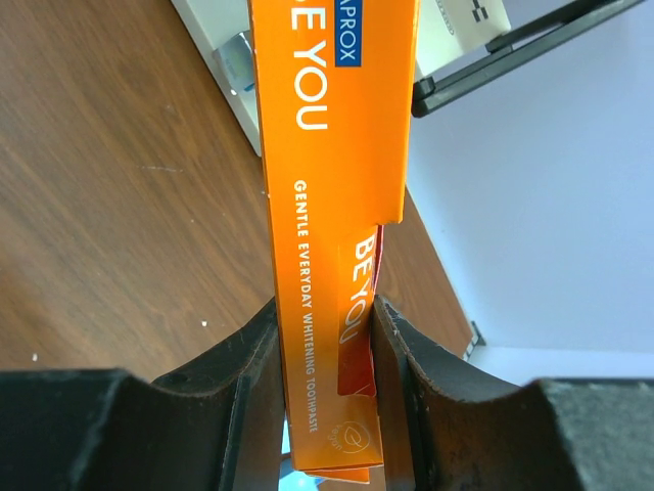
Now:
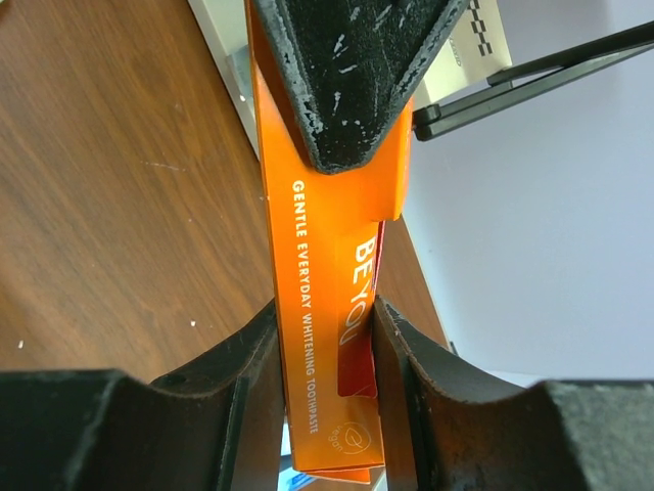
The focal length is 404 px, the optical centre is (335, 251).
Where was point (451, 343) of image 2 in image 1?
[472, 322]
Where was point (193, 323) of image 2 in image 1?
[205, 323]
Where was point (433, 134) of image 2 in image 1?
[429, 109]
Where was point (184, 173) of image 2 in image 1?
[182, 174]
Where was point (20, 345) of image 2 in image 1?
[35, 357]
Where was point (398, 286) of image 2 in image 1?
[412, 270]
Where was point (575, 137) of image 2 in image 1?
[585, 98]
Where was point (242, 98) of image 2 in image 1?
[233, 92]
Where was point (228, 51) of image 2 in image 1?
[214, 45]
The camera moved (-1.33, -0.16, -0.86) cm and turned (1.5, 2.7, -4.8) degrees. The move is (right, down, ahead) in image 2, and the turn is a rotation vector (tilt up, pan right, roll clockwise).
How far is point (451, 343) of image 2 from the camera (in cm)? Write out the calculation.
In image 1: (472, 322)
Lens distortion: small
Corrected for the turn = (472, 322) rotated by (-1.5, -2.7, 4.8) degrees = (445, 342)
Shift in x = 445 - 451 = -6 px, too small to triangulate
Depth: about 82.8 cm
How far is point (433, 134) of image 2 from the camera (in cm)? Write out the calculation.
In image 1: (429, 109)
Lens distortion: small
Corrected for the turn = (429, 109) rotated by (-1.5, -2.7, 4.8) degrees = (419, 130)
Shift in x = 419 - 433 = -14 px
Pixels from centre = 419 - 335 = 84 px
Depth = (focal length * move right - pixels from centre * move ahead) / shift = (404 * (-1.33) - 84 * (-0.86)) / (-14) = (-537.32 - (-72.24)) / (-14) = -465.08 / (-14) = 33.2 cm
